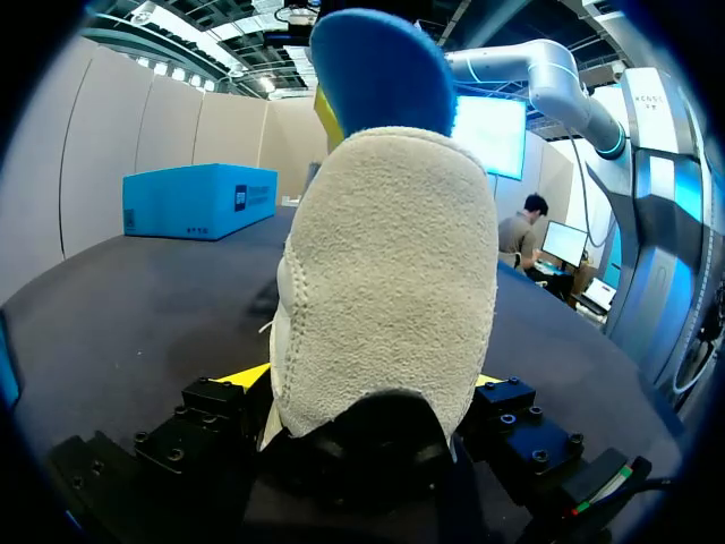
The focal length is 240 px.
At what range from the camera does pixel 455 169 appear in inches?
2.50

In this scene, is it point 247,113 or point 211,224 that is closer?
point 211,224

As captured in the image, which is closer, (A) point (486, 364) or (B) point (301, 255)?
(B) point (301, 255)

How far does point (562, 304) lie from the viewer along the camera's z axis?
316 mm

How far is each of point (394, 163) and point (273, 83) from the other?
5.507 m

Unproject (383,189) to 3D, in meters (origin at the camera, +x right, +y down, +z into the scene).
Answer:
(0.007, -0.025, 0.064)

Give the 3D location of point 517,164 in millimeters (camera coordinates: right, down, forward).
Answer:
(1125, -809, 1304)

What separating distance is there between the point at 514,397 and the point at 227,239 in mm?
460

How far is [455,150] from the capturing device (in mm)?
65

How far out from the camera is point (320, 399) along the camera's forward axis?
0.206ft

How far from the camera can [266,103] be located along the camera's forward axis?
2.079 meters

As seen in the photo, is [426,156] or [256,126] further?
[256,126]

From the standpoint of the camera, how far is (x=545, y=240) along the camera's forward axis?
2017mm

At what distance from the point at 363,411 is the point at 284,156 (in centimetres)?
271.1

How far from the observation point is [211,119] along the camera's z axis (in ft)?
5.658

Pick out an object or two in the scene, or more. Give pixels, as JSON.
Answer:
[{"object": "blue underside", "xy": [378, 67]}]

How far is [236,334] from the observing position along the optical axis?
0.162 m

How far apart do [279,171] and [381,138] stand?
268.3 cm
